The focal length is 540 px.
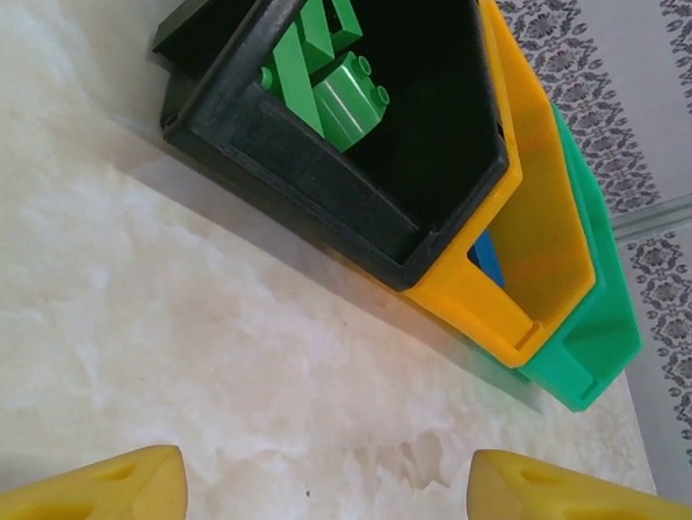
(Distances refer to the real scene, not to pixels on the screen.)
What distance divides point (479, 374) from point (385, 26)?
211mm

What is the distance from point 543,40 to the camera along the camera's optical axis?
57.3 centimetres

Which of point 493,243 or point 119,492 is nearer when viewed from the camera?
point 119,492

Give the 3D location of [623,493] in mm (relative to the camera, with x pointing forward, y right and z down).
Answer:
(73, 38, 32)

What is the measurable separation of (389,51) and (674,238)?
754 millimetres

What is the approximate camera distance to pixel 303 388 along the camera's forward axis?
0.20 metres

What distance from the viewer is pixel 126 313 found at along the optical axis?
0.483 feet

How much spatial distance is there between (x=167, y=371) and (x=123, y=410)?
1.8cm

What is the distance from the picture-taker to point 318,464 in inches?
7.55

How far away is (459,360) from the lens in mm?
317

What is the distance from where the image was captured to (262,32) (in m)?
0.14

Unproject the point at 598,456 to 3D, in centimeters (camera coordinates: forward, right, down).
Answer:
(50.3, 23.6, 18.4)

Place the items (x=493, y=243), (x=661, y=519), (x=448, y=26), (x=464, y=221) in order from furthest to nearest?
(x=493, y=243) > (x=448, y=26) > (x=464, y=221) > (x=661, y=519)

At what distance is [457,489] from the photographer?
0.884 feet

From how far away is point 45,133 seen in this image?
0.14 meters

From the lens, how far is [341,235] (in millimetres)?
194

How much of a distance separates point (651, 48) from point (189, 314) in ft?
2.02

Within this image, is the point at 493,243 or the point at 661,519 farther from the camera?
the point at 493,243

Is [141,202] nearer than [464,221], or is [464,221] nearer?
[141,202]

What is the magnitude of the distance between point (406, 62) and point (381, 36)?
29 mm

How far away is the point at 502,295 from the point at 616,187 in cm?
65.2

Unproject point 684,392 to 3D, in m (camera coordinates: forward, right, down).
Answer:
(0.771, 0.481, 0.189)

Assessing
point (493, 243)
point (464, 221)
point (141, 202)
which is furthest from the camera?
point (493, 243)
